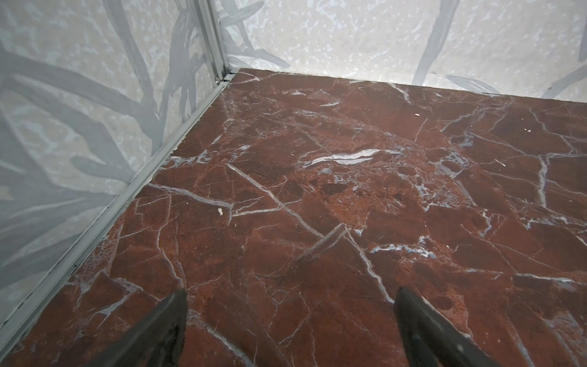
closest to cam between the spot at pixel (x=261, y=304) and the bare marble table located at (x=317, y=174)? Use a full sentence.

Out of the spot at pixel (x=261, y=304) and the bare marble table located at (x=317, y=174), closest to the camera is the spot at pixel (x=261, y=304).

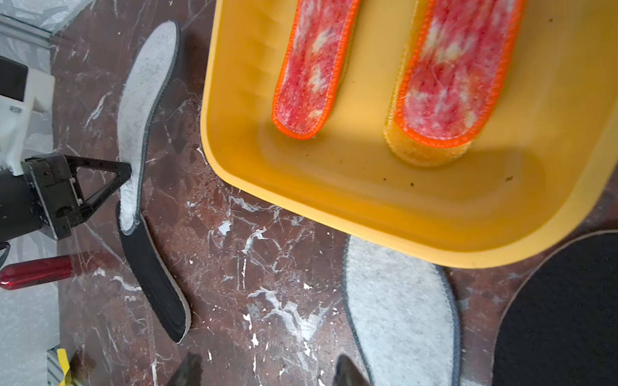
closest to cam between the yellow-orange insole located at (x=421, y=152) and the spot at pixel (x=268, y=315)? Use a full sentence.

Out of the yellow-orange insole located at (x=421, y=152) and the spot at pixel (x=268, y=315), closest to the camera is the yellow-orange insole located at (x=421, y=152).

